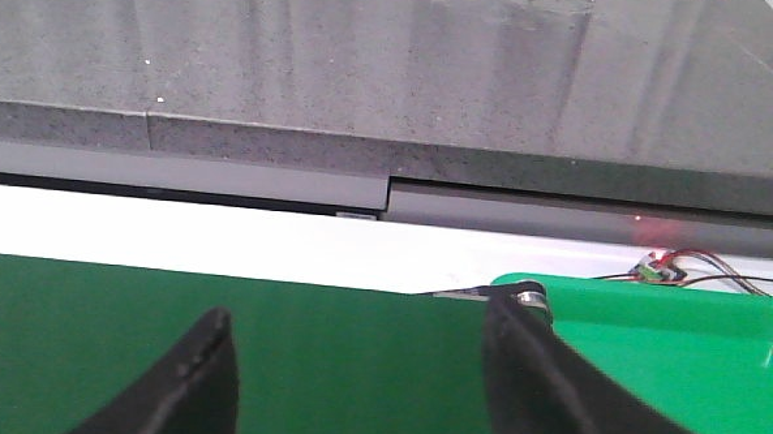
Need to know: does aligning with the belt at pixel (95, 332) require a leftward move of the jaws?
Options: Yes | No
Yes
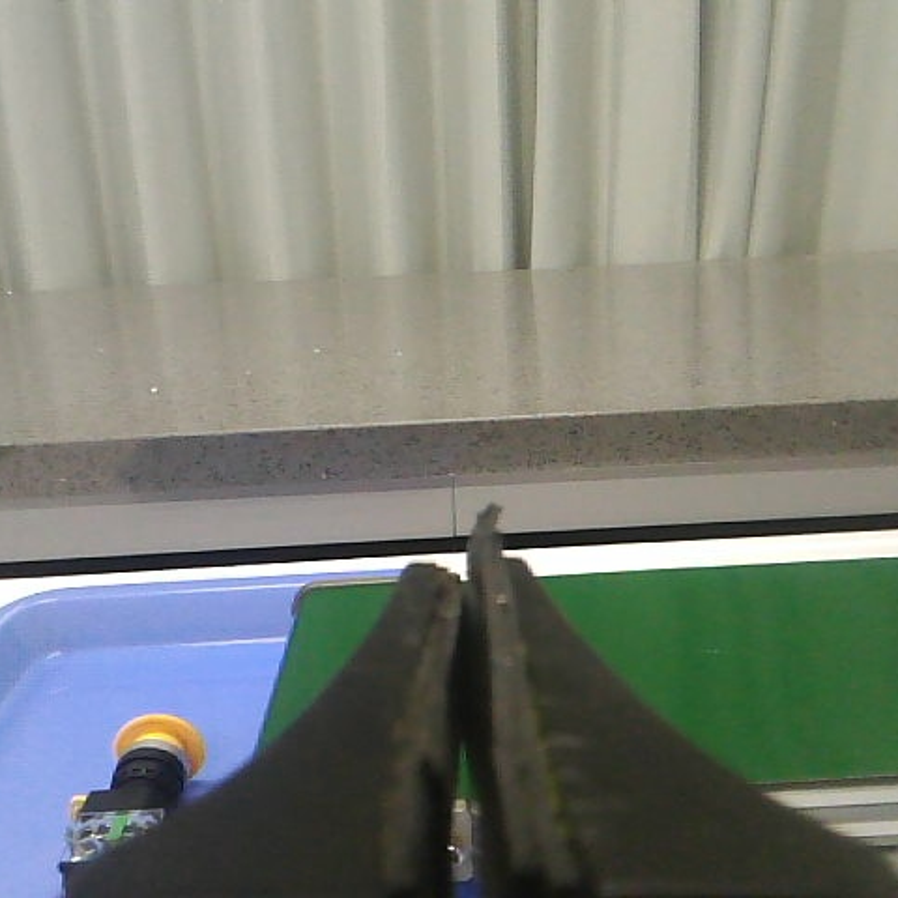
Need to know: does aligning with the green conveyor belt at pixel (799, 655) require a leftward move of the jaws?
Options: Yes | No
No
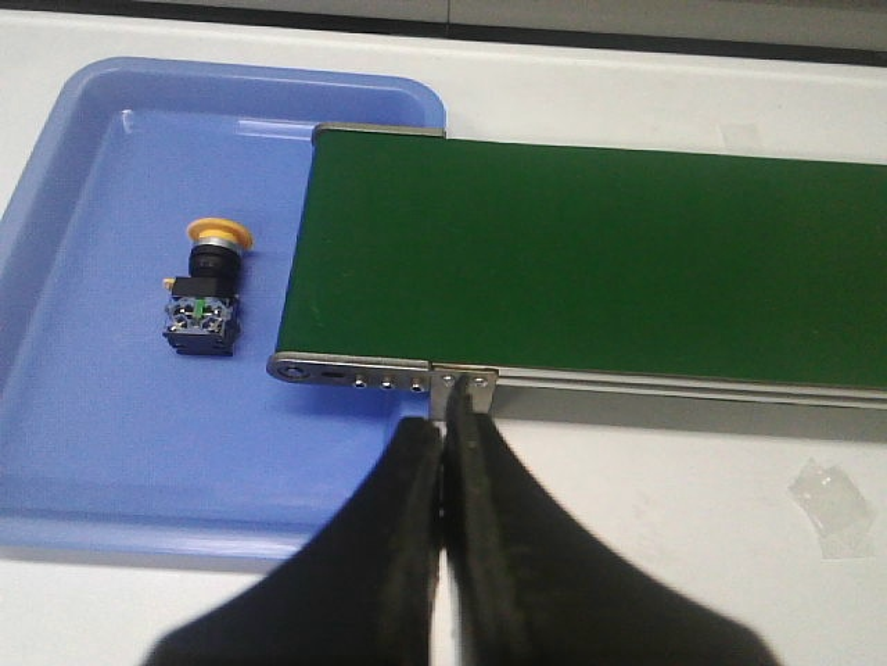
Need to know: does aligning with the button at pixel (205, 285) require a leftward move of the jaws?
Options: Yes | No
Yes
